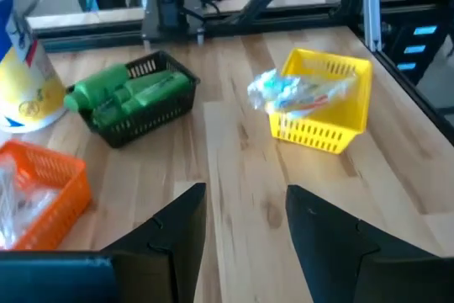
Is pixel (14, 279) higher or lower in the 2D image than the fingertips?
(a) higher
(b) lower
b
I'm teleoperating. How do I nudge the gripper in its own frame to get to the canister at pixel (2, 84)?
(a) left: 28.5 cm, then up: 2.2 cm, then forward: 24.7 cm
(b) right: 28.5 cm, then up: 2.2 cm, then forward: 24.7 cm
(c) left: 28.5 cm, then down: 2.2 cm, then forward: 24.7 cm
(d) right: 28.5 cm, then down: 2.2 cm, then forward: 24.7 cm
a
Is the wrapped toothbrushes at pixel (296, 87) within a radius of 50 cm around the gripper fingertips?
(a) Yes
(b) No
a
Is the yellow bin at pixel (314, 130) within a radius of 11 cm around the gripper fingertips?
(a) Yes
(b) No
b
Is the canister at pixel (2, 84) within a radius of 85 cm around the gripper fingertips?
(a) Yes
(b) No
a
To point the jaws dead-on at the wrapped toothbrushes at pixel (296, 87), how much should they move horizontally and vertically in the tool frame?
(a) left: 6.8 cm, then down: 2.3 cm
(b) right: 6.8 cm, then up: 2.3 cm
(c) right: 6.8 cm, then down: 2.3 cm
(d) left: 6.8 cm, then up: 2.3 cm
b
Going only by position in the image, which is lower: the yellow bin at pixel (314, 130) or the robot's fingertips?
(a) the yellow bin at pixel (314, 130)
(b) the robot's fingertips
b
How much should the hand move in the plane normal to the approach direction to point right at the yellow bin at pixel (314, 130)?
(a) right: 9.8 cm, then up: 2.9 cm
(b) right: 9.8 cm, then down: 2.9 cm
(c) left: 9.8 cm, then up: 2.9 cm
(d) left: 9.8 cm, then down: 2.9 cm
b
